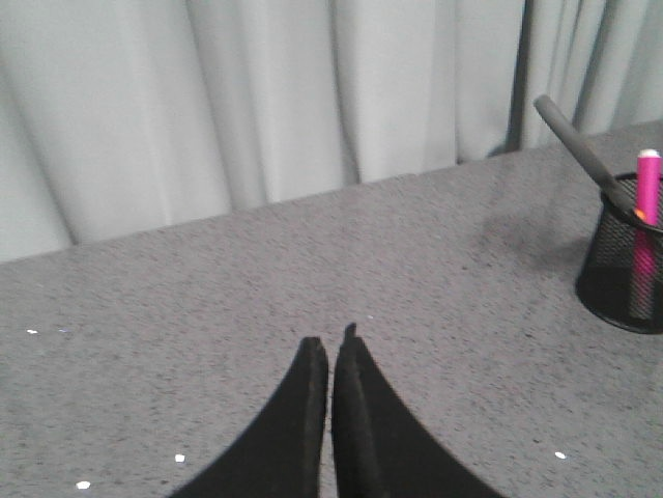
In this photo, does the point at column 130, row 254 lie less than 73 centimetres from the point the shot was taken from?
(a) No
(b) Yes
b
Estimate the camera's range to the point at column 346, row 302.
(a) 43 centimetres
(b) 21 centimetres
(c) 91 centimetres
a
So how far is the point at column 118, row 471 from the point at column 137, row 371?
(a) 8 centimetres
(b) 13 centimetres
a
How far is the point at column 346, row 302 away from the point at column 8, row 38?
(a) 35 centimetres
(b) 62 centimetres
a
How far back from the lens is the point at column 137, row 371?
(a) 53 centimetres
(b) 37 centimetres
b
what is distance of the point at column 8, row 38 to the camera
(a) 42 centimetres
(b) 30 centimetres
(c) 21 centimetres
a
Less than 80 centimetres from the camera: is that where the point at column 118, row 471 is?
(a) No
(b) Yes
b
